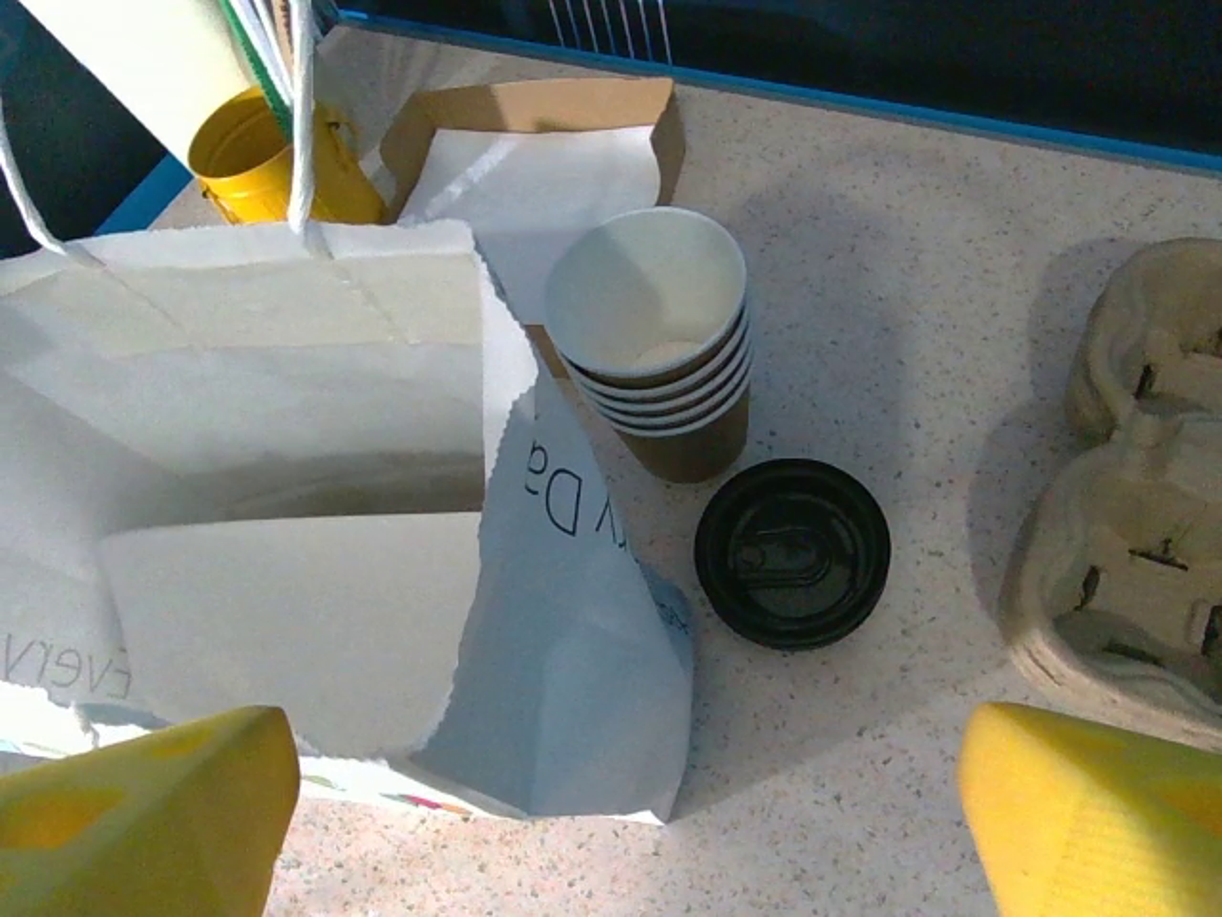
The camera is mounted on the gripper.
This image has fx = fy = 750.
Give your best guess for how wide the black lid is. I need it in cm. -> About 8.8 cm.
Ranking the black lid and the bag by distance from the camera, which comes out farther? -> The black lid lies farther out.
